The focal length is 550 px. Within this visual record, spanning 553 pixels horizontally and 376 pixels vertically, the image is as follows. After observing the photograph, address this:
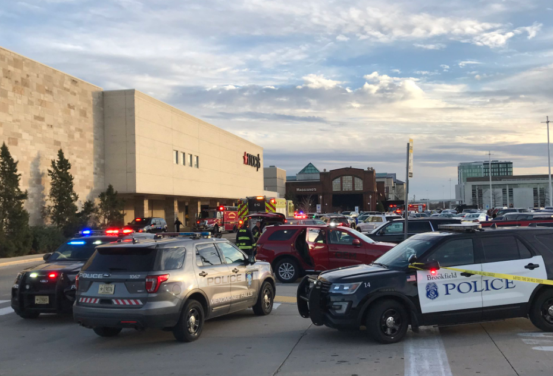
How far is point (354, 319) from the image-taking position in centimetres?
807

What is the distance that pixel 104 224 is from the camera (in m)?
41.5

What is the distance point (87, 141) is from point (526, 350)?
38.6m

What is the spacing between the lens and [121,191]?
43.7 meters

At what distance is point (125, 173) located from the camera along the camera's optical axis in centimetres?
4344

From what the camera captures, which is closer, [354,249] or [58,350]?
[58,350]

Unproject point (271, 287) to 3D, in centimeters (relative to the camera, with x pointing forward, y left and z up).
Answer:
(1119, 11, -202)

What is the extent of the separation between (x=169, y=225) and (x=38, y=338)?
47020 millimetres

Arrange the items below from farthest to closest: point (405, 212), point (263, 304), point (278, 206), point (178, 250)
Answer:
point (278, 206), point (405, 212), point (263, 304), point (178, 250)

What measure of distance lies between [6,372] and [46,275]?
136 inches

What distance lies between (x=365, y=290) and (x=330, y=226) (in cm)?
772

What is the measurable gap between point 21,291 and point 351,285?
651cm

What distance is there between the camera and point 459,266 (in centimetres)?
848

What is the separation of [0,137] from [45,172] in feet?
14.5

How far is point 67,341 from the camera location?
9.12 metres

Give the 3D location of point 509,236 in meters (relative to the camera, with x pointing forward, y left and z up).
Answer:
(8.81, -3.73, -0.77)

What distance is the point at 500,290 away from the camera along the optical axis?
335 inches

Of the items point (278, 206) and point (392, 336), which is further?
point (278, 206)

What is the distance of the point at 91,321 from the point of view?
823 centimetres

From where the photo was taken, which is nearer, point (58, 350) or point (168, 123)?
point (58, 350)

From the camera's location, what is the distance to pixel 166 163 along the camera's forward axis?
49562 mm

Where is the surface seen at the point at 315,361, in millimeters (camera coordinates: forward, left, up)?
(7371, -525, -2325)

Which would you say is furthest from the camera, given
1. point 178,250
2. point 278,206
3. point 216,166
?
point 216,166
